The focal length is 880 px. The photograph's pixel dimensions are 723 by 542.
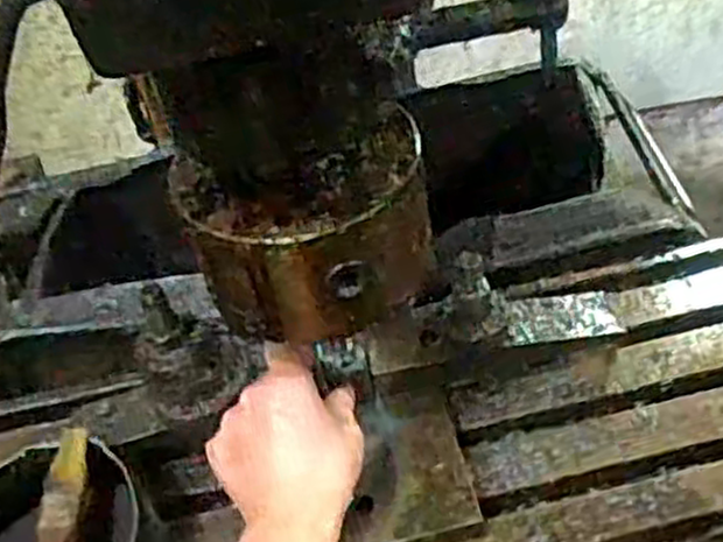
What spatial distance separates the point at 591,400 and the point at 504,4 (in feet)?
0.93

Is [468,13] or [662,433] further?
[662,433]

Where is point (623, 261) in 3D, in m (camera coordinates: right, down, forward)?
(0.194, -0.007, 0.639)

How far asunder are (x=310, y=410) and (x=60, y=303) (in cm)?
28.2

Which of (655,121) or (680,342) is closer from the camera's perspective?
(680,342)

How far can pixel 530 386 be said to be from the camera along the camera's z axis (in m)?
0.57

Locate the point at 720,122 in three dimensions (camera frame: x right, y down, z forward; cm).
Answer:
(81.9, -33.6, 196.4)

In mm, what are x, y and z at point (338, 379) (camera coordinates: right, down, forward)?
(-12, 67, 540)

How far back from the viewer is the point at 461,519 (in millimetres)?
496

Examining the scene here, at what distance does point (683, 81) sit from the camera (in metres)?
1.85

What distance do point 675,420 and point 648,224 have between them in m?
0.16

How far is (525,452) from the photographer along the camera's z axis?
53.3 cm

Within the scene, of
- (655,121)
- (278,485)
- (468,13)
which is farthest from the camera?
(655,121)

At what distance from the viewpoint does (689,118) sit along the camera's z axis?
1978 mm

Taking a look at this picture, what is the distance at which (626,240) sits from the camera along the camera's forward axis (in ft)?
2.10

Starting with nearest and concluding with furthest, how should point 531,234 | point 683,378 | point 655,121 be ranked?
1. point 683,378
2. point 531,234
3. point 655,121

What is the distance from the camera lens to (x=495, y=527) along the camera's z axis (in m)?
0.51

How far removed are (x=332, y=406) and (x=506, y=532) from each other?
12.5 cm

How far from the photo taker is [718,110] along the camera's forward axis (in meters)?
1.94

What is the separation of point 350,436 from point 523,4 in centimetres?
24.0

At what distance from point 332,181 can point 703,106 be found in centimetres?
176.3

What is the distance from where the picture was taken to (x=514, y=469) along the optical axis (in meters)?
0.53

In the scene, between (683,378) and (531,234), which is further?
(531,234)
